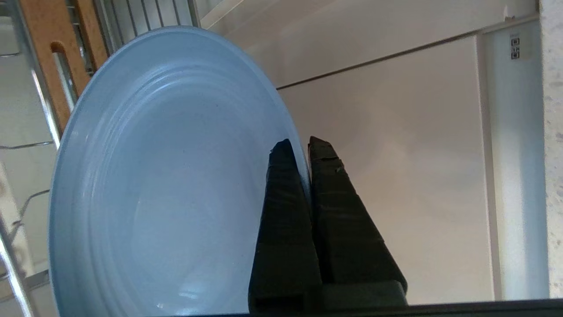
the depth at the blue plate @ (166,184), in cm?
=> The blue plate @ (166,184) sits about 19.6 centimeters away.
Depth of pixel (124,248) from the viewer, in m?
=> 0.204 meters, roughly.
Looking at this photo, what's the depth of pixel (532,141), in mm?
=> Close to 186 millimeters.
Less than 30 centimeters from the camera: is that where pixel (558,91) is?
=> Yes.
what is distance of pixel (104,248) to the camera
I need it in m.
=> About 0.205 meters from the camera.
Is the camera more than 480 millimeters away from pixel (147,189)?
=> No.
